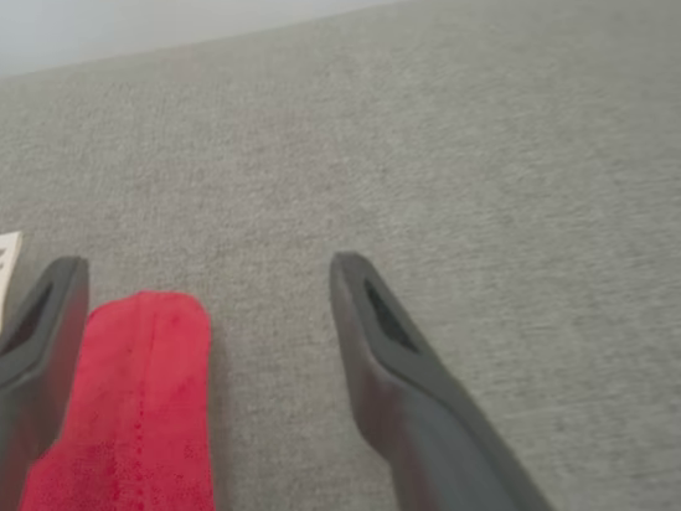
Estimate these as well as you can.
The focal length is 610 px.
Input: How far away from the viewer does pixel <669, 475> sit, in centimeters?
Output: 12.5 cm.
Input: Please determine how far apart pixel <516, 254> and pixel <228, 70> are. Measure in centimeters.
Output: Best guess: 12.3 cm.
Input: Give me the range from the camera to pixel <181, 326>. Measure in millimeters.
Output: Close to 128 mm.
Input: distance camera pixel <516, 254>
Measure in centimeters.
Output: I'd say 15.9 cm.
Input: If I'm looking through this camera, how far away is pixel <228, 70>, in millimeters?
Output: I'd say 220 mm.
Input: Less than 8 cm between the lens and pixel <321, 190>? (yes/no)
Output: no
